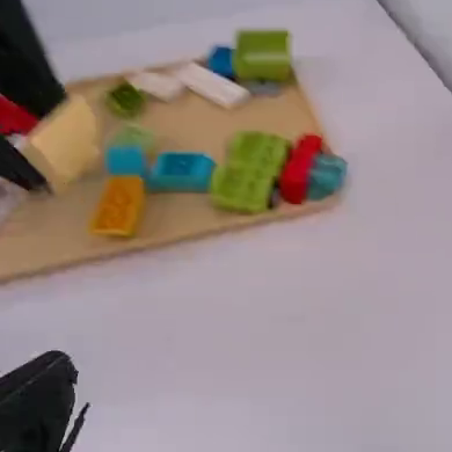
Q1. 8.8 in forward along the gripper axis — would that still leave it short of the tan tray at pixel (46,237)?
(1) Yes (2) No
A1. 1

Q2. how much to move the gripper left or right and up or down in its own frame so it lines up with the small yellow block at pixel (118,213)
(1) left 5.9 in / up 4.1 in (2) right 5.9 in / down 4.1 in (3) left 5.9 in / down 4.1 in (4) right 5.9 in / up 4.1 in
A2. 3

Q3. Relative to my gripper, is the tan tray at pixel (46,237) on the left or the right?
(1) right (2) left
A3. 2

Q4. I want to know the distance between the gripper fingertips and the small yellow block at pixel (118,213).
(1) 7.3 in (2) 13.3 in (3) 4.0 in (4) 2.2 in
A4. 2

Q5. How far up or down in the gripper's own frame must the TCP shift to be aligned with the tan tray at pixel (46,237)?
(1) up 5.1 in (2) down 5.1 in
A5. 2

